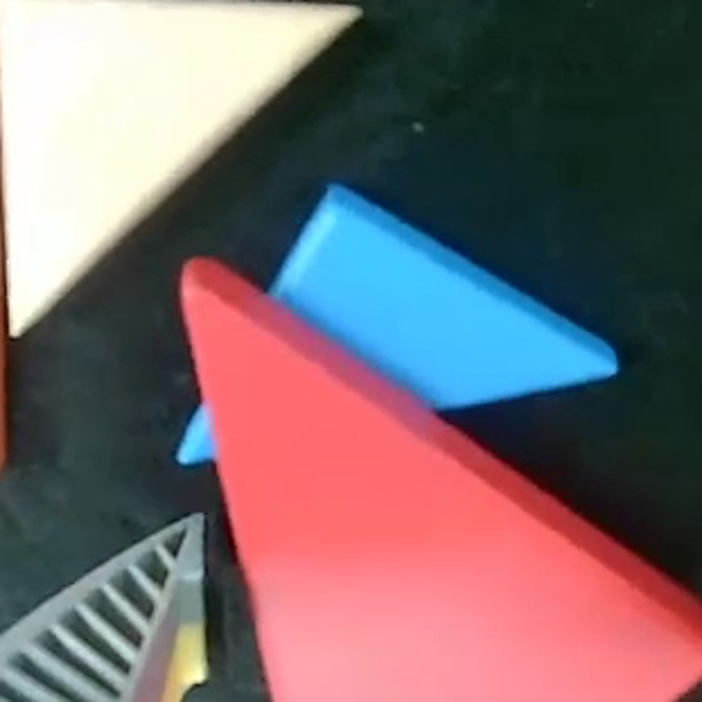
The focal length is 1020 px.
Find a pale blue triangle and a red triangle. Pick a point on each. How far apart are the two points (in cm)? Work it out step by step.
Pale blue triangle: at (454, 335), depth ≈ 10.5 cm
Red triangle: at (463, 642), depth ≈ 11.4 cm
Offset across the image ≈ 3.4 cm
Depth offset = 11.4 - 10.5 = 0.9 cm
Straight-line distance = sqrt(offset across the image^2 + depth offset^2) = sqrt(3.4^2 + 0.9^2) = 3.5 cm
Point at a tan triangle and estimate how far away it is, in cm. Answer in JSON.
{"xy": [123, 86], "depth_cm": 10.2}
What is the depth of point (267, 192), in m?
0.11
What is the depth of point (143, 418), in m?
0.12
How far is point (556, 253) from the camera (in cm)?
10.9
